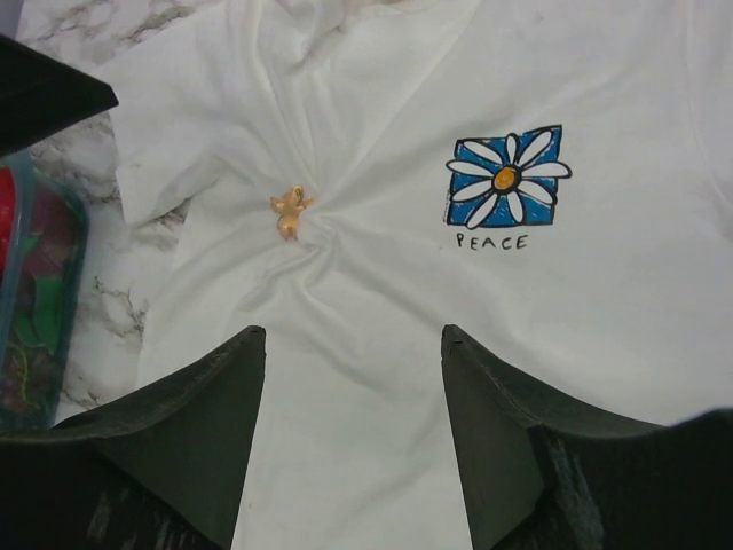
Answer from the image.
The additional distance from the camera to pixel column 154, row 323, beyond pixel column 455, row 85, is 92 millimetres.
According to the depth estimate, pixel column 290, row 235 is 381 millimetres from the camera.
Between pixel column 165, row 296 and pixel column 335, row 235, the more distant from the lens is pixel column 165, row 296.
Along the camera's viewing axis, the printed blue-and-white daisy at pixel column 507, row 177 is 319 millimetres out.
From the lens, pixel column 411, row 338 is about 334 millimetres away.
